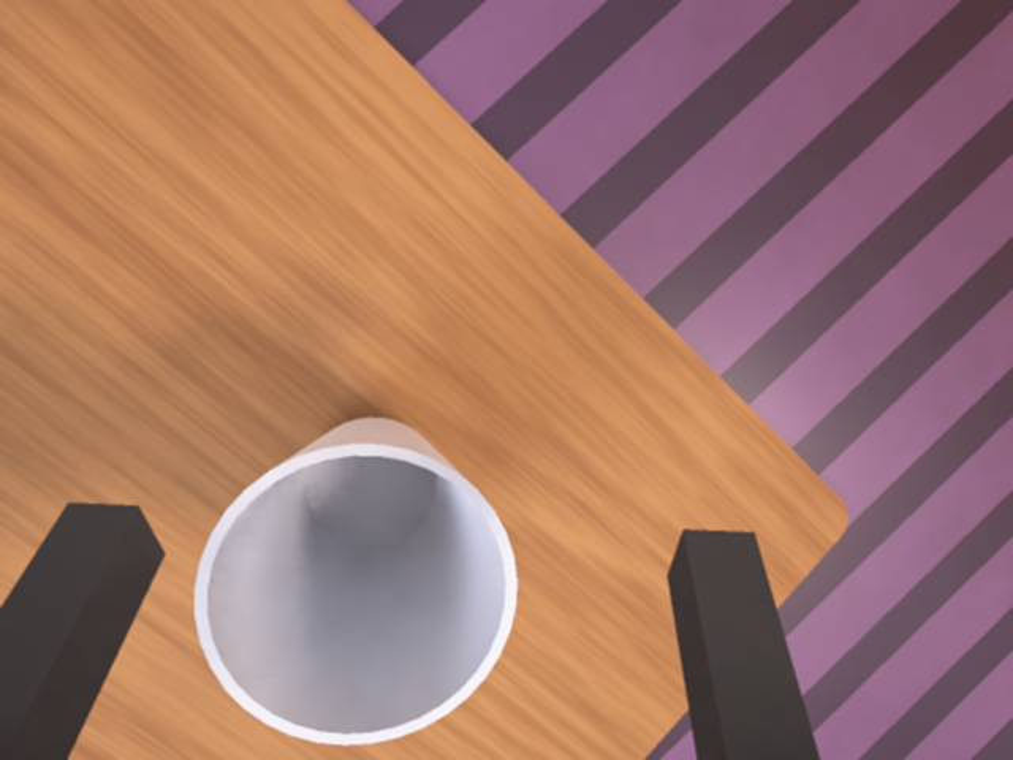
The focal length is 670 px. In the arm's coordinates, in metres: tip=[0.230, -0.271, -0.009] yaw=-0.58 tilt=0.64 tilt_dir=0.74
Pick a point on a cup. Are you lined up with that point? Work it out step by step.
Cup: pixel (356, 588)
Going straight down, the gripper lands at: (405, 445)
Gap right in the picture ≈ -0.016 m
Gap up in the picture ≈ -0.061 m
Picture right, in the arm's axes = (cos(yaw), sin(yaw)) = (cos(-0.58), sin(-0.58)) = (0.836, -0.548)
Picture up, in the arm's axes = (-sin(yaw), cos(yaw)) = (0.548, 0.836)
Move = gap right · picture right + gap up · picture up = -0.016 · (0.836, -0.548) + (-0.061) · (0.548, 0.836) = (-0.047, -0.042) m
Target = tip + move = (0.230, -0.271) + (-0.047, -0.042) = (0.183, -0.313) m
Distance to move = √((-0.047)² + (-0.042)²) = 0.063 m
Lined up (within 0.02 m)? 0.063 ≥ 0.02, so no
